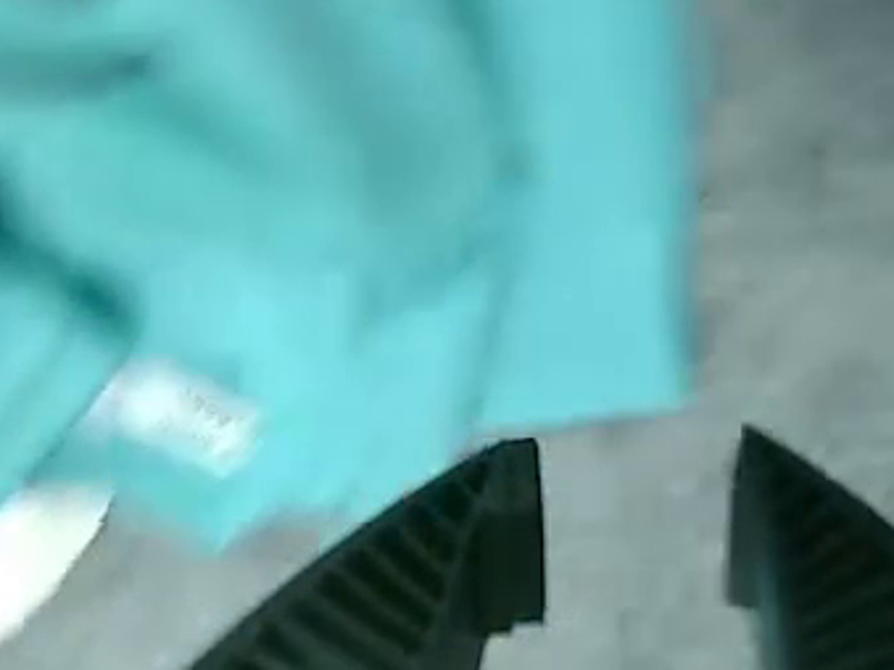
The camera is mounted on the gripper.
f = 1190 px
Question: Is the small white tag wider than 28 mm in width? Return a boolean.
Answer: false

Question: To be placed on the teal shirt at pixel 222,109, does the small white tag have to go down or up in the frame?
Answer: up

